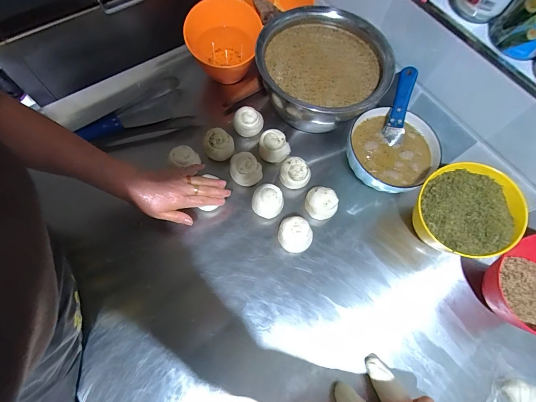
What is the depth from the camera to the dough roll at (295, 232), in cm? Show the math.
Edge pixels: (295, 215), (295, 253)
Real size across the view ≈ 6.9 cm
Size in pixels = 253 - 215 = 38 px
Focal length ≈ 290 px
Depth = focal length * real size / size in pixels = 290 * 6.9 / 38 = 52.7 cm
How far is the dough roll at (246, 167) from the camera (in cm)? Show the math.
Edge pixels: (246, 151), (246, 187)
Real size across the view ≈ 7.1 cm
Size in pixels = 187 - 151 = 36 px
Depth = focal length * real size / size in pixels = 290 * 7.1 / 36 = 57.2 cm
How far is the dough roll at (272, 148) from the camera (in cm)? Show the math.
Edge pixels: (275, 128), (275, 163)
Real size across the view ≈ 7.1 cm
Size in pixels = 163 - 128 = 35 px
Depth = focal length * real size / size in pixels = 290 * 7.1 / 35 = 58.8 cm
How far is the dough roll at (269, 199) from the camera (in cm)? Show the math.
Edge pixels: (267, 183), (267, 219)
Real size across the view ≈ 6.8 cm
Size in pixels = 219 - 183 = 36 px
Depth = focal length * real size / size in pixels = 290 * 6.8 / 36 = 54.8 cm
